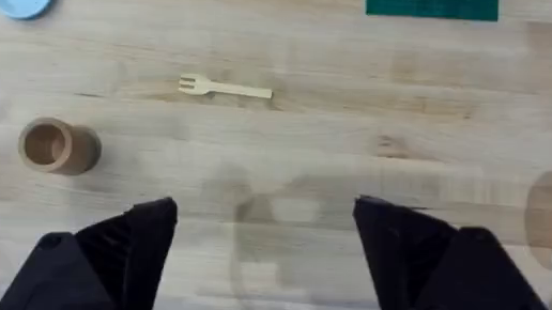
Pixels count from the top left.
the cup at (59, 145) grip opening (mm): 55
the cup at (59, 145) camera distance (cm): 44
